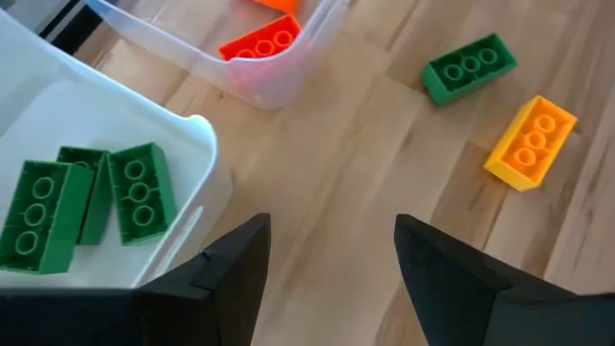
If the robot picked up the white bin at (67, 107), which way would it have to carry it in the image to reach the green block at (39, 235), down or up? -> down
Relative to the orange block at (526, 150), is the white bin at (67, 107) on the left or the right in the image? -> left
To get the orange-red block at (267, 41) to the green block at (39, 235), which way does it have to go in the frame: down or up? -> down
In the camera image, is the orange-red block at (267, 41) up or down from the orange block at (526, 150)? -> up
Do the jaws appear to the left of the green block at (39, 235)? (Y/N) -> N
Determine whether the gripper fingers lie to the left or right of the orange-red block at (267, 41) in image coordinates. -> right
